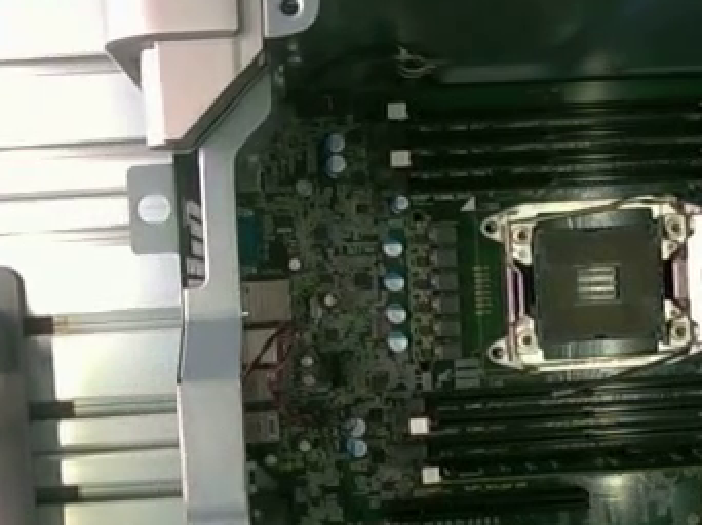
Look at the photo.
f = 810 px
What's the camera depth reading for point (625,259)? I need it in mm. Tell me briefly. Approximately 363 mm.
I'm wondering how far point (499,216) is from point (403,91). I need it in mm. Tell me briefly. About 69 mm apart.
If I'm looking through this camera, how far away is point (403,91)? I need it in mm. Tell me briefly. 355 mm, roughly.
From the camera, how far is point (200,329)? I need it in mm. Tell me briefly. Looks like 219 mm.
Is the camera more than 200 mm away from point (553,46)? Yes
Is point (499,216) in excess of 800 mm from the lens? No
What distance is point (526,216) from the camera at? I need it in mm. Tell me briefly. Somewhere near 363 mm.
